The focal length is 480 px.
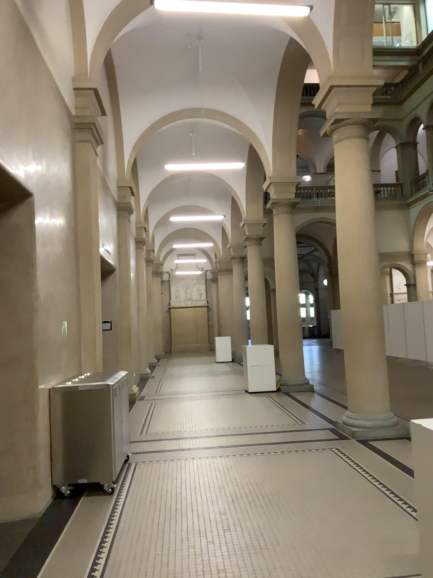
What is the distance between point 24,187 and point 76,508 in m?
2.72

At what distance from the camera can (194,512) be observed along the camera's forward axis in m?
3.82

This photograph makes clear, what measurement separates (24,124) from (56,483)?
3128 mm

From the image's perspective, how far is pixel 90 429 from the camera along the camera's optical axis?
14.6 feet

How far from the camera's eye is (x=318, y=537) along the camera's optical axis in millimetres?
3305

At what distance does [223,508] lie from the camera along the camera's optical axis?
3.87 meters

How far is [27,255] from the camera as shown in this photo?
4.14 m

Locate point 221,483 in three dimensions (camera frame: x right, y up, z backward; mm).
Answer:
(33, -1801, -4418)

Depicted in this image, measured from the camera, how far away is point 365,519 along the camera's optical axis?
354cm

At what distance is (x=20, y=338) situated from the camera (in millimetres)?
4066

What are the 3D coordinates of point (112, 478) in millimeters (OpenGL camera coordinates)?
(-991, -1810, -4543)

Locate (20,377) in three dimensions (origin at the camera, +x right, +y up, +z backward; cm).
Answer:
(-167, -76, -407)

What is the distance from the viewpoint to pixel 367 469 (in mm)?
4625

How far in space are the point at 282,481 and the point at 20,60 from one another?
4.25 meters

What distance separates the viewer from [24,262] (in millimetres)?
4129
